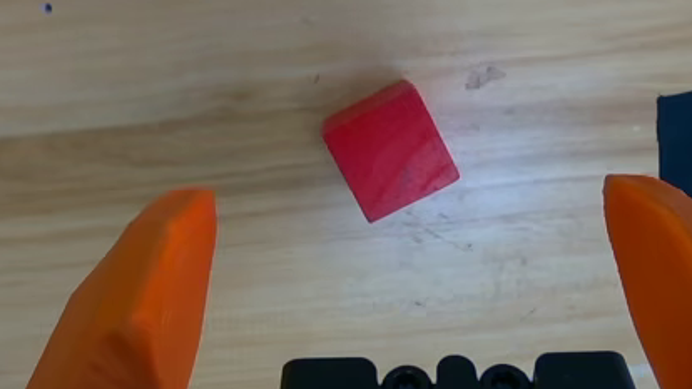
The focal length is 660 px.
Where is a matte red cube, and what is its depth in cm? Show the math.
Position in the image: (385, 146)
Endpoints: (343, 174), (436, 127)
Size in the image = √((436 − 343)² + (174 − 127)²) = 104 px
Real size ≈ 3.9 cm
Depth = focal length × real size ÷ size in the image = 660 × 3.9 ÷ 104 = 24.8 cm
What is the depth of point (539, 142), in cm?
29.0
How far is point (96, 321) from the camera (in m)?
0.09
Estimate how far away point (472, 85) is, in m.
0.28
